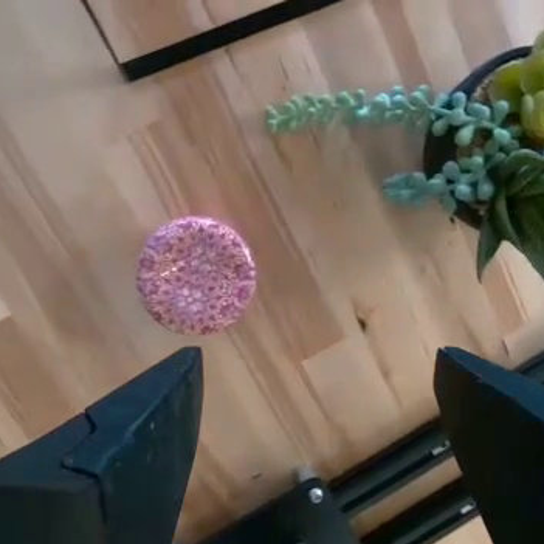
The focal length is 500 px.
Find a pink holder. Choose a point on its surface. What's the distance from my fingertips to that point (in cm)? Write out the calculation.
Where the fingertips would meet: pixel (330, 363), depth ≈ 10.9 cm
Pink holder: pixel (194, 276), depth ≈ 26.0 cm
Ahead = object depth - fingertip depth = 26.0 - 10.9 = 15.1 cm
Right of the fingertips ≈ -5.6 cm
Down from the fingertips ≈ -1.9 cm
Straight-line distance = √(ahead² + right² + down²) = √(15.1² + (-5.6)² + (-1.9)²) = 16.2 cm
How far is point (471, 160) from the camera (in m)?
0.245
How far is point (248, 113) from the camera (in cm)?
28.7
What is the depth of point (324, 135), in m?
0.298
